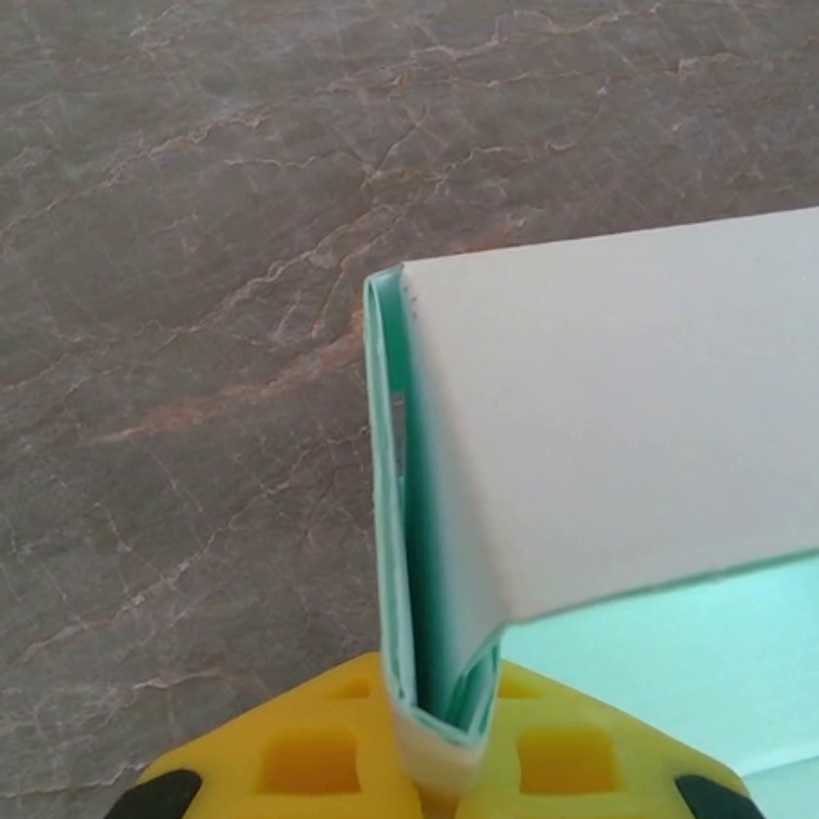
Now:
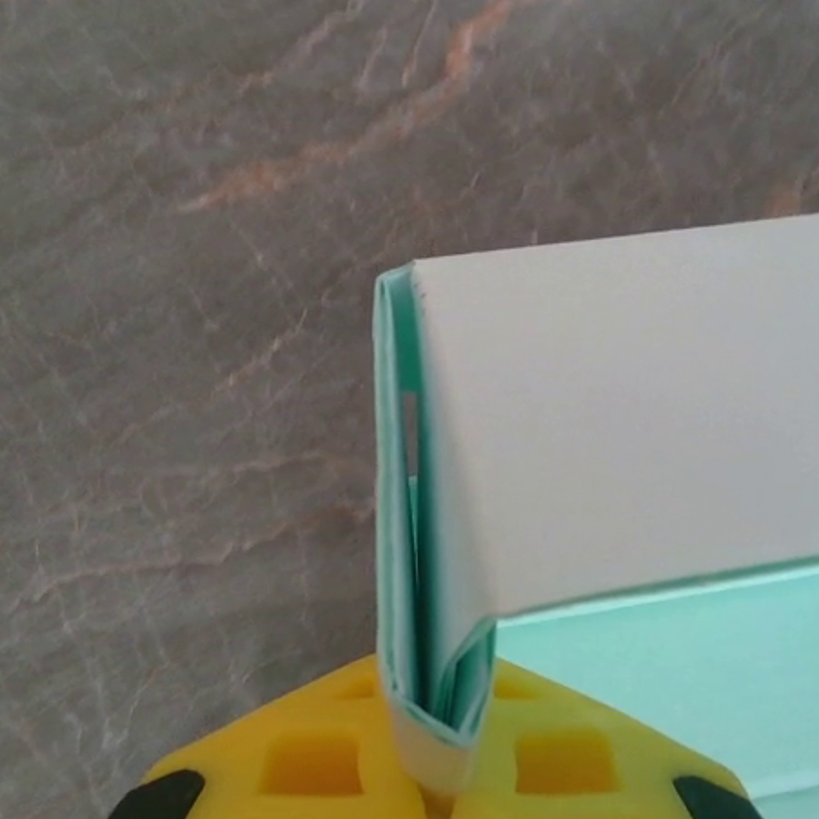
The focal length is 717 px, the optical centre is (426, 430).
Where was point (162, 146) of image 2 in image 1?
[94, 384]
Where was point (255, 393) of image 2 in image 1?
[160, 611]
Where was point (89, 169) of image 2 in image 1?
[24, 403]
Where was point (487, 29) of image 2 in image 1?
hidden
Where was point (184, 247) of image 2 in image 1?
[105, 474]
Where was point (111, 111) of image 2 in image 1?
[51, 353]
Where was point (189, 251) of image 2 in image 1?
[109, 478]
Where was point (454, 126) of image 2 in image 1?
[356, 372]
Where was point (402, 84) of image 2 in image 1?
[311, 336]
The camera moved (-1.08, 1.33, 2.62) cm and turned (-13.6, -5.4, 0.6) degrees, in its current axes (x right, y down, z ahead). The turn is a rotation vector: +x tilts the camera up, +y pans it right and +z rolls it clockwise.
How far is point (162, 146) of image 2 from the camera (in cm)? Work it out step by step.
In image 1: (94, 384)
Lens distortion: small
Without the rotation = (94, 384) rotated by (13.6, 5.4, -0.6) degrees = (159, 216)
Parallax in y = 216 - 146 = 70 px
Pixels from centre = 216 - 430 = -214 px
Depth = (focal length * move down - pixels from centre * move ahead) / parallax = (717 * 1.33 - (-214) * 2.62) / 70 = (953.61 - (-560.68)) / 70 = 1514.29 / 70 = 21.6 cm
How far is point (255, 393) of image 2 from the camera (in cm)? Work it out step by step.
In image 1: (160, 611)
Lens distortion: small
Without the rotation = (160, 611) rotated by (13.6, 5.4, -0.6) degrees = (242, 437)
Parallax in y = 437 - 393 = 44 px
Pixels from centre = 437 - 430 = 7 px
Depth = (focal length * move down - pixels from centre * move ahead) / parallax = (717 * 1.33 - 7 * 2.62) / 44 = (953.61 - 18.34) / 44 = 935.27 / 44 = 21.3 cm
